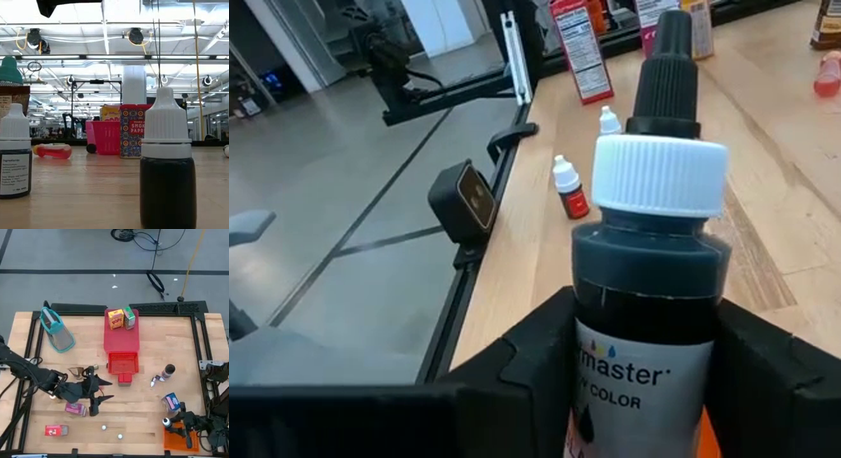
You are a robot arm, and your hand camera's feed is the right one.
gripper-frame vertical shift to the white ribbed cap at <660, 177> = 3.8 cm up
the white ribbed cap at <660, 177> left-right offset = 0.3 cm right
